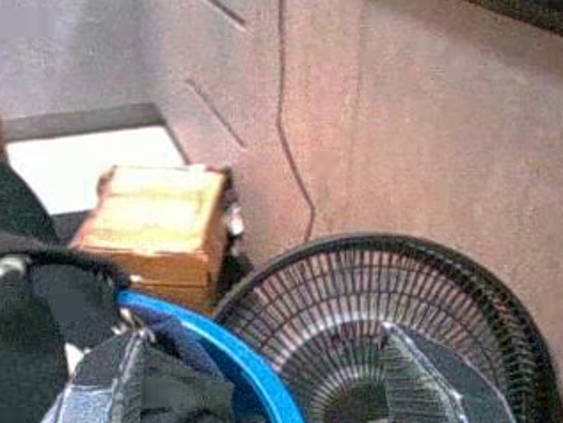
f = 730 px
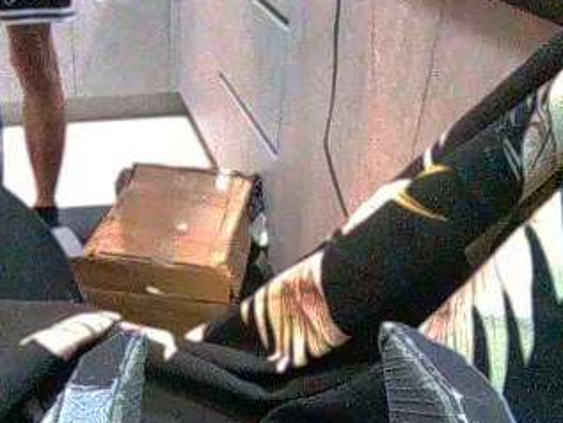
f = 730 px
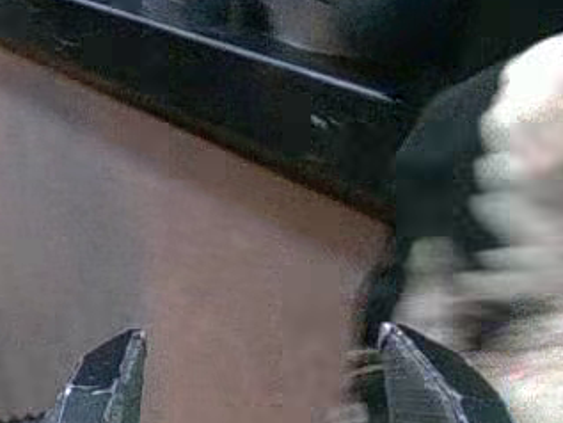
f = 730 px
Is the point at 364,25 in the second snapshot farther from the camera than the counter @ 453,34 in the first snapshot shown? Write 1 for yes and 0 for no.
1
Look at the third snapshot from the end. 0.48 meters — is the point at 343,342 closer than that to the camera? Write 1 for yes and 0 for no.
0
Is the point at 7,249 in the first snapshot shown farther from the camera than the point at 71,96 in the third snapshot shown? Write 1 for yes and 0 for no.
0
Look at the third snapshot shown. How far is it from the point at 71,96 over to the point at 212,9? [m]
0.158
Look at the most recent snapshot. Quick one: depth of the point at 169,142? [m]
0.463
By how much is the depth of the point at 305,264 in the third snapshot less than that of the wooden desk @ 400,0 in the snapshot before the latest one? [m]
0.454
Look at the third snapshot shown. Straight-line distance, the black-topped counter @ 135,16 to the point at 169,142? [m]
0.080
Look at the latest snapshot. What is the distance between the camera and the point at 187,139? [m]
0.449
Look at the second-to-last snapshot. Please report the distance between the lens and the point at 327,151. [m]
1.047
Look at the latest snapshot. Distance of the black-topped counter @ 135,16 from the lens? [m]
0.436
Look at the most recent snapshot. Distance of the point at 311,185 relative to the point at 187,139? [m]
0.101
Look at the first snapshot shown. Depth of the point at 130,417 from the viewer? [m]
0.089
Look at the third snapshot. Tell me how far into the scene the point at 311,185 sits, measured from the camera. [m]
0.388
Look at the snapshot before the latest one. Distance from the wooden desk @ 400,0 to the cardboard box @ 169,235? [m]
0.511
